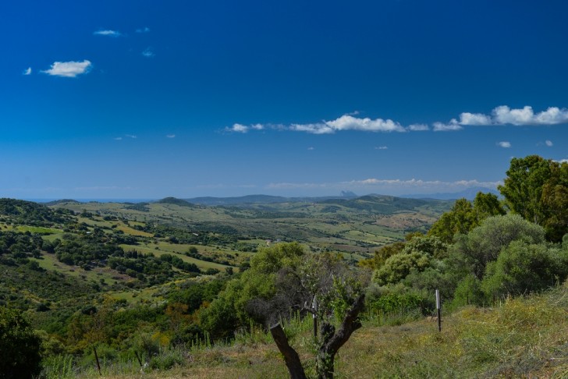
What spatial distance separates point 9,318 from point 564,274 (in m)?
20.5

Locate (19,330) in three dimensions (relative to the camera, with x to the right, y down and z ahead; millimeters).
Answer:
(-7335, 3900, 10562)

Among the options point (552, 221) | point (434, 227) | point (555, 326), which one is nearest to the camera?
point (555, 326)

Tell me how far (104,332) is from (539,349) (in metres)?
37.0

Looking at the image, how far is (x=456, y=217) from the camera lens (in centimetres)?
3744

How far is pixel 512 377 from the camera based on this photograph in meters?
5.50

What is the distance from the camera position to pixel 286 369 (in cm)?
988

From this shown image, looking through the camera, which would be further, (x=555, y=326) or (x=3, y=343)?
(x=3, y=343)

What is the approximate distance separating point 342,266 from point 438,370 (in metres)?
24.1

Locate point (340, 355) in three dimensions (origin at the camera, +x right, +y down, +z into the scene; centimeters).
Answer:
(160, 472, 1081)

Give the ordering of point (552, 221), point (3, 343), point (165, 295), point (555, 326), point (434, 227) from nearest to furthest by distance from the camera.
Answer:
point (555, 326)
point (3, 343)
point (552, 221)
point (434, 227)
point (165, 295)

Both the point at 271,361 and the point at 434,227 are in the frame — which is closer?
the point at 271,361

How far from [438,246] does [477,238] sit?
535 inches

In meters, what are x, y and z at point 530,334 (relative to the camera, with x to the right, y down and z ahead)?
(4.65, 2.72, 7.18)

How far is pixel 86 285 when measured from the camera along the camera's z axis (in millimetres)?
78250

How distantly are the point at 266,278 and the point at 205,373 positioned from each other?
17.7m

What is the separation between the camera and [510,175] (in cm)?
2981

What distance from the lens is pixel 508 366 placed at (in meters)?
5.80

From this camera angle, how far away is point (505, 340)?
22.9ft

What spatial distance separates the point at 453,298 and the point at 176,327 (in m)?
20.1

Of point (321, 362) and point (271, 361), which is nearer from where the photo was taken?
point (321, 362)

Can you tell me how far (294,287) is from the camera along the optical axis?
25.5 m

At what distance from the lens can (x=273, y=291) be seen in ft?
86.8
